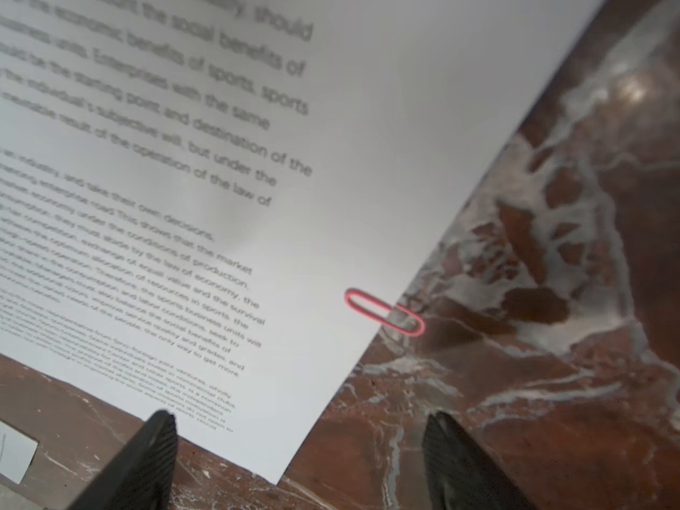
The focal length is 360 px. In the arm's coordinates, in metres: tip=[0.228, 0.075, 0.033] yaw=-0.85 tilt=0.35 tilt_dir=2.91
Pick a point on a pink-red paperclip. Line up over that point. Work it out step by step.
Pink-red paperclip: pixel (365, 296)
Where the gripper would land: (325, 337)
Gap right in the image ≈ 0.010 m
Gap up in the image ≈ 0.022 m
Image right, in the arm's axes = (cos(yaw), sin(yaw)) = (cos(-0.85), sin(-0.85)) = (0.660, -0.751)
Image up, in the arm's axes = (-sin(yaw), cos(yaw)) = (0.751, 0.660)
Move = gap right · image right + gap up · image up = 0.010 · (0.660, -0.751) + 0.022 · (0.751, 0.660) = (0.023, 0.007) m
Target = tip + move = (0.228, 0.075) + (0.023, 0.007) = (0.251, 0.082) m
Length of the move = √(0.023² + 0.007²) = 0.024 m
Already lined up (within 0.02 m)? 0.024 ≥ 0.02, so no
